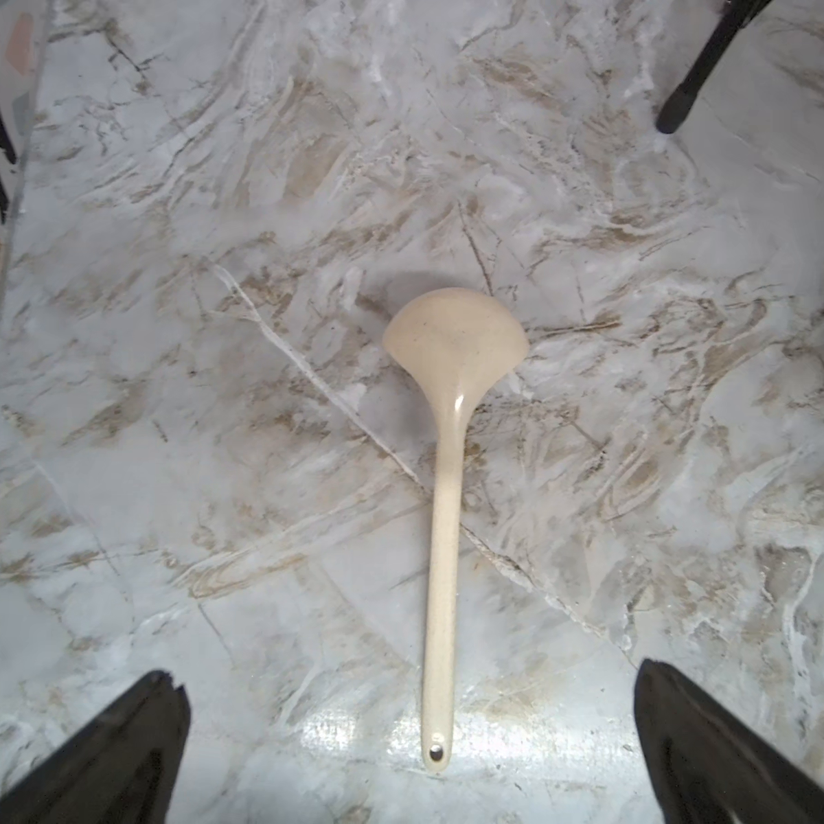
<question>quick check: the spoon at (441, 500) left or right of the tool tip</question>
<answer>Right.</answer>
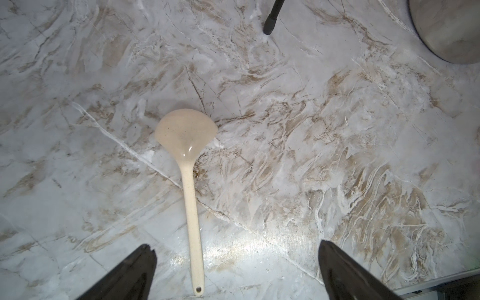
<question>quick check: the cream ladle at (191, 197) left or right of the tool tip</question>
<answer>Left.</answer>
